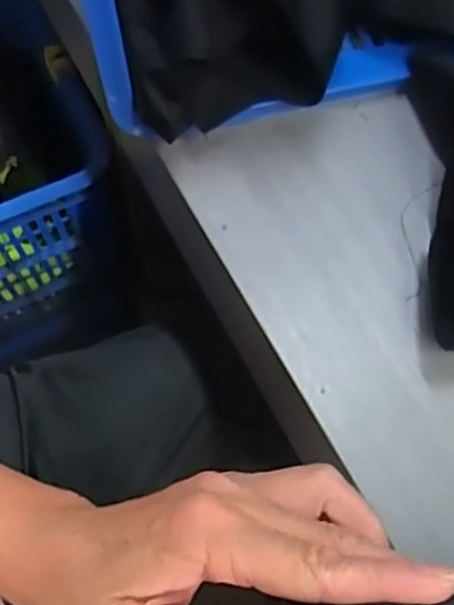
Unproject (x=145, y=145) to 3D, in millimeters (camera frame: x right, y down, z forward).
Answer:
(-76, -148, 608)

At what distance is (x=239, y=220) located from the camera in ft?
1.498

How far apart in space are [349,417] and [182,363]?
0.173 meters

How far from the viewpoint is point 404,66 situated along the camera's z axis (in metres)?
0.484

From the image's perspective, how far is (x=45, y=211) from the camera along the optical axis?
25.08 inches

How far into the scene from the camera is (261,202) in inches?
18.16

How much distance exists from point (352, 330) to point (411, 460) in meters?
0.087

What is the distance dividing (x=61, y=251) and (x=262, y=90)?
0.368 metres

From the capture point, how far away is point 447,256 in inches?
15.80

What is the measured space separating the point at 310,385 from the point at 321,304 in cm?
5.5

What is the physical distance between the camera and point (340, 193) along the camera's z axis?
468mm

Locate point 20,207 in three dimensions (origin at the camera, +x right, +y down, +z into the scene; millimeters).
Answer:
(-194, -91, 617)

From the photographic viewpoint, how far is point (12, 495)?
0.293 m

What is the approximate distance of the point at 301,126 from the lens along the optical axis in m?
0.486

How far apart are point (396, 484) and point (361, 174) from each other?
0.708 ft

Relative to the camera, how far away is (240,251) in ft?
1.480

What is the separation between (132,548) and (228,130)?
0.328 metres

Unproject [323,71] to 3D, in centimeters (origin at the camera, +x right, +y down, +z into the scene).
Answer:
(6.5, -15.8, 43.5)
